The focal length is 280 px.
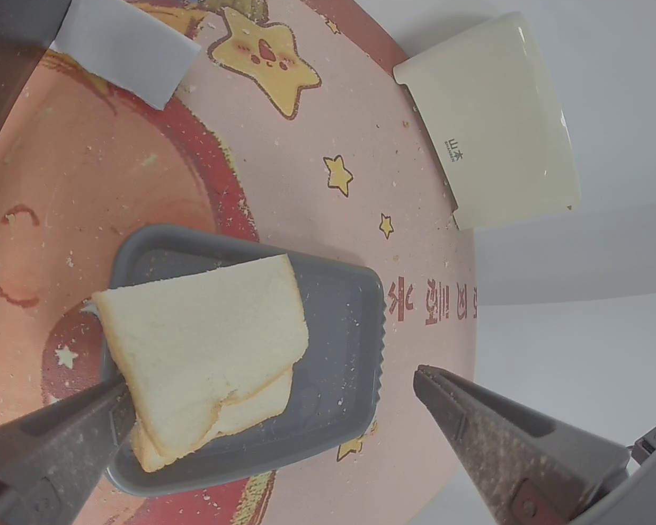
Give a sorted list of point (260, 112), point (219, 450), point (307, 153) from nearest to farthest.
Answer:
point (219, 450)
point (260, 112)
point (307, 153)

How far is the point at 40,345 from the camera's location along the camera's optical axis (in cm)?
6.2

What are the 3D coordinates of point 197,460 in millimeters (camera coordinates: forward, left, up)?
(97, 52, -87)

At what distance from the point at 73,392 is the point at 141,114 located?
0.116 m

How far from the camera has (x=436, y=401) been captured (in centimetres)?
8.9

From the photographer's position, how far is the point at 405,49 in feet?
1.032

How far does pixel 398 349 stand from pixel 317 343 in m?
0.100

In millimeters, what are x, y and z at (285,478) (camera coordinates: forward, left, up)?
(138, 19, -125)

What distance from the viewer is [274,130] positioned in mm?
145

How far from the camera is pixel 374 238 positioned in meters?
0.207

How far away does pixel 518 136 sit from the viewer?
250 millimetres

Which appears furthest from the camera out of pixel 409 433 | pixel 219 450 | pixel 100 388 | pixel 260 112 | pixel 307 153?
pixel 409 433

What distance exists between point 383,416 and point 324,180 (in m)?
0.184

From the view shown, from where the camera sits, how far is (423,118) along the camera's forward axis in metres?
0.288

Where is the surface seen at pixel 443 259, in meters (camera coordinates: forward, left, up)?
(0.306, -0.129, 0.001)

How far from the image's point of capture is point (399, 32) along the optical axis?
28.7cm

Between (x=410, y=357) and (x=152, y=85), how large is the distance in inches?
10.36

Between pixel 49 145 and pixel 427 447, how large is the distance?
396mm

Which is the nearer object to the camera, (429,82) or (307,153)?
(307,153)

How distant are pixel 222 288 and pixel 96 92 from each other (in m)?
0.098

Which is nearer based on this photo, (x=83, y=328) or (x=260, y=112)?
(x=83, y=328)

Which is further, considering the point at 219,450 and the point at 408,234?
the point at 408,234

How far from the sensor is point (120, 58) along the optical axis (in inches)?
2.80
